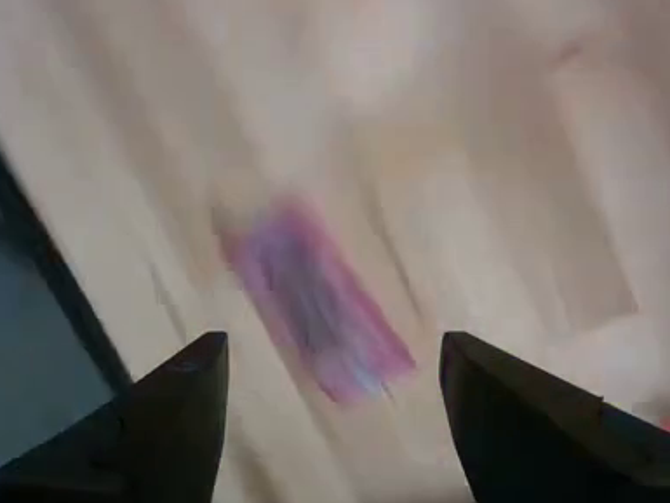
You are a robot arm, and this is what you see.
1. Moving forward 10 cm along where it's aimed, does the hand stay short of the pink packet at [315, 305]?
Yes.
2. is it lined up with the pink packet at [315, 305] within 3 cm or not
No.
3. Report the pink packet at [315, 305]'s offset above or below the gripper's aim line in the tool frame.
Down by 7.1 cm.
